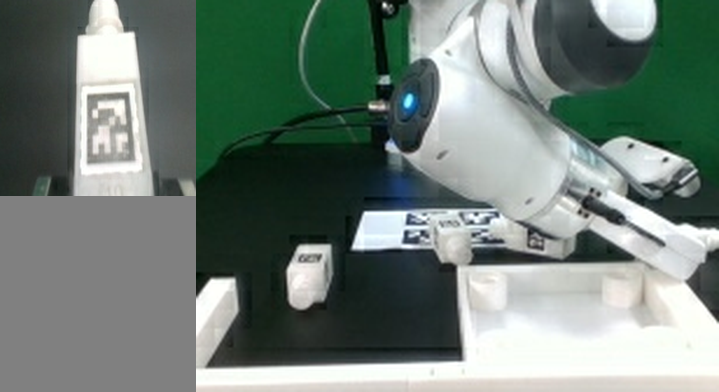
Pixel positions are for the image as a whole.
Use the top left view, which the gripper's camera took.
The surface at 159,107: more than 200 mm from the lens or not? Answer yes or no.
no
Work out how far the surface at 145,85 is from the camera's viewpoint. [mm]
130 mm
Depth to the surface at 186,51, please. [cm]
13.7 cm
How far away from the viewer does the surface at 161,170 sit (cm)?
11.0 cm
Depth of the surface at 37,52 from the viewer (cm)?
14.8 cm
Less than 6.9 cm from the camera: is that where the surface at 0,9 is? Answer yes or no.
no
